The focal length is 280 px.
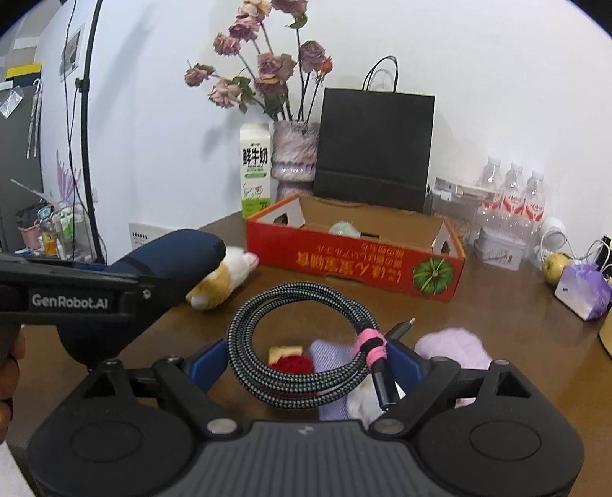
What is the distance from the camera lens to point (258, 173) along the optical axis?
0.640 m

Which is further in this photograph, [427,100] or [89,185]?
[89,185]

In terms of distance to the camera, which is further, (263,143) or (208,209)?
(208,209)

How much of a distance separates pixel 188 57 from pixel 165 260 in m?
0.987

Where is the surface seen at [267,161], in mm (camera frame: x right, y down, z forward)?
(-92, -270, 632)

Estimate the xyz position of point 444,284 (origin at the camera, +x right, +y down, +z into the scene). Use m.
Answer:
(0.192, 0.012, 0.366)

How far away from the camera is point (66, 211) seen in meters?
1.153

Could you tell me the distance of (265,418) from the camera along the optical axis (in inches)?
8.15

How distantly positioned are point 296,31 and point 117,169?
1028 mm

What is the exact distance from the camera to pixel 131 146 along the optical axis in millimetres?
977

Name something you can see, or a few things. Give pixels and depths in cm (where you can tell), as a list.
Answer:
- coiled braided cable (302, 344)
- lilac plush (455, 344): 22.6 cm

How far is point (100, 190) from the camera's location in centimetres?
119.2

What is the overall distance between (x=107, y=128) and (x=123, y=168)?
0.265 m

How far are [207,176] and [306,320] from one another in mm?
762

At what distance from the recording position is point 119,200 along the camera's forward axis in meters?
1.149

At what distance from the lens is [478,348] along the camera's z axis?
0.224 metres

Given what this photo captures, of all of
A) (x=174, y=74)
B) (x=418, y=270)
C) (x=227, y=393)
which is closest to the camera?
(x=227, y=393)

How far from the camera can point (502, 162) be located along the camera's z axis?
53.1 cm
